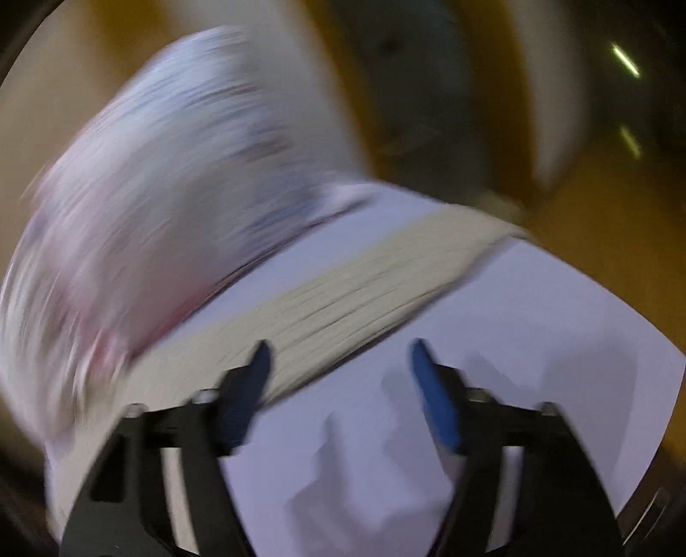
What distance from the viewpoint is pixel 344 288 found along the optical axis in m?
0.265

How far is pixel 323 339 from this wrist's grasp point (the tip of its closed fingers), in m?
0.104

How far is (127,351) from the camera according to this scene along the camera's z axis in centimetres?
29.0

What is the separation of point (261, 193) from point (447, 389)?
0.924ft

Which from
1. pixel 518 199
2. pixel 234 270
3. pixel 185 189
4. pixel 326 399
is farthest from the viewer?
pixel 518 199

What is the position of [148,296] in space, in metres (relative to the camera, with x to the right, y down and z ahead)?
(-0.248, 0.019, 0.269)

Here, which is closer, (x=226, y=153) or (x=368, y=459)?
(x=368, y=459)

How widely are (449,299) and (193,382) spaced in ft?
0.905

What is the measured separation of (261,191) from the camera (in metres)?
0.285

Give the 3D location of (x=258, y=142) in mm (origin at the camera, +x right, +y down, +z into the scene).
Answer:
(-100, -167, 273)

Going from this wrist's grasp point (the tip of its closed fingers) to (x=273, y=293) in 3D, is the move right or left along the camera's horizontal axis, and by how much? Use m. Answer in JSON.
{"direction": "left", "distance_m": 0.083}

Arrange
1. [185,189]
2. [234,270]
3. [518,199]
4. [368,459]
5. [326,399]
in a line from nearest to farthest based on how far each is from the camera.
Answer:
[368,459]
[326,399]
[185,189]
[234,270]
[518,199]

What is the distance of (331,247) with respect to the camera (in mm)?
322

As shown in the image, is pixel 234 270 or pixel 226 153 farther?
pixel 234 270

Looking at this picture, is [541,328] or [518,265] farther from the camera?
[518,265]

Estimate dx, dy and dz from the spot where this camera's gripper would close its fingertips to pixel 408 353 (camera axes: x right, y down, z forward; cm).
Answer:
(4.9, 1.9, 6.4)

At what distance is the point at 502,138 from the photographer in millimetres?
1063

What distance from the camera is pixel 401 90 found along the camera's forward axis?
806mm

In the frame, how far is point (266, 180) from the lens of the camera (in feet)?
0.935

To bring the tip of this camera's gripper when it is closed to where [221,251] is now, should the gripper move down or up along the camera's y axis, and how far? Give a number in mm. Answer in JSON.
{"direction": "up", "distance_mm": 73}

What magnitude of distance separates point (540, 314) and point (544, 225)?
4.530 ft

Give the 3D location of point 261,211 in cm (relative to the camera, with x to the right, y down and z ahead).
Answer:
(-9.6, -8.4, 29.6)

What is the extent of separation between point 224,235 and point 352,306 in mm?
174

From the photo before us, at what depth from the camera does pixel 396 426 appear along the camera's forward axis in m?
0.158

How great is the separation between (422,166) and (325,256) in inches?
36.75

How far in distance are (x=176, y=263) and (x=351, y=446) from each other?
27.3cm

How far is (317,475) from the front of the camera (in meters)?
0.151
